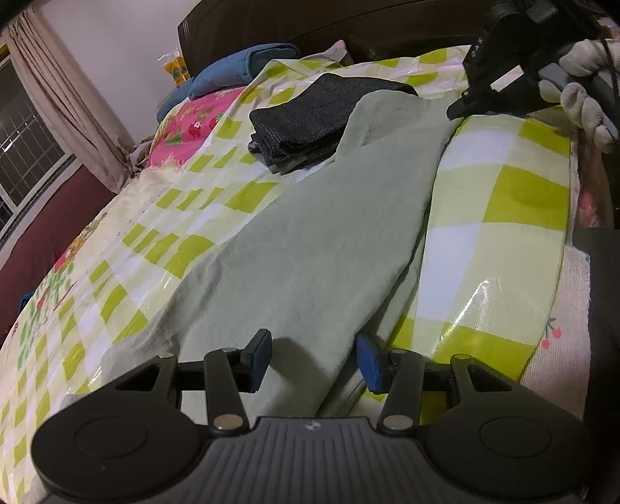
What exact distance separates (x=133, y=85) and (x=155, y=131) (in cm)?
46.3

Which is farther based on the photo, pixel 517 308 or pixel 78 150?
pixel 78 150

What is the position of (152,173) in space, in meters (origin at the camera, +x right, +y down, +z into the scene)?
(-0.481, -0.288, 0.739)

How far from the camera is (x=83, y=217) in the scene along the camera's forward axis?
1.520 m

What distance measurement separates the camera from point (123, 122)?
166.7 cm

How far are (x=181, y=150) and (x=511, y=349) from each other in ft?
2.757

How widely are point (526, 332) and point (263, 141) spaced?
365mm

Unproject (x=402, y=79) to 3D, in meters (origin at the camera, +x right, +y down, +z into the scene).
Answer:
(0.156, -0.329, 0.405)

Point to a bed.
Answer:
(503, 216)

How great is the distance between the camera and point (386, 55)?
0.597 meters

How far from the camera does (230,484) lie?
0.041 metres

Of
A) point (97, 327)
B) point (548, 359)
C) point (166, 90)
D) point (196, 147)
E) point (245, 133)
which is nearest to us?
point (548, 359)

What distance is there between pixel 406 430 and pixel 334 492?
2.5cm

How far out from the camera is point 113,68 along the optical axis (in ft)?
4.602

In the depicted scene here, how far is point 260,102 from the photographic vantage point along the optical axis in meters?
0.592

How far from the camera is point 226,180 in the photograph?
1.436 feet

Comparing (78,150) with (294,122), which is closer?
(294,122)

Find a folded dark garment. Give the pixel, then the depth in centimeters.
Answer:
[310, 113], 36.8 centimeters

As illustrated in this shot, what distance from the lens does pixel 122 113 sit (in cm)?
163.5

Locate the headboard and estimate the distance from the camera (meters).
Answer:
(294, 27), 0.663 meters

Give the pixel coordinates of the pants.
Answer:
(310, 232)
